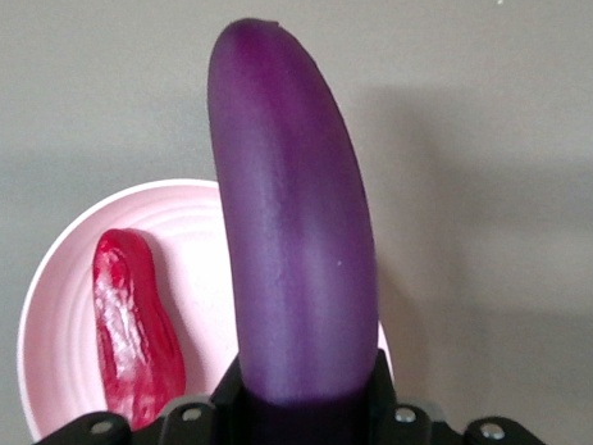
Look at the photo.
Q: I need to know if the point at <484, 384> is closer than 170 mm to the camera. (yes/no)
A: No
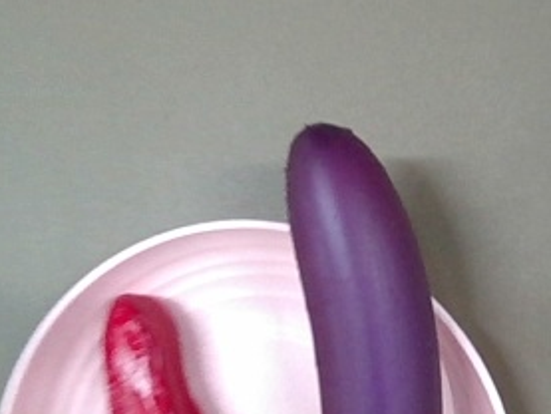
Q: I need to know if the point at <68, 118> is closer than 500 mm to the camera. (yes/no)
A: Yes
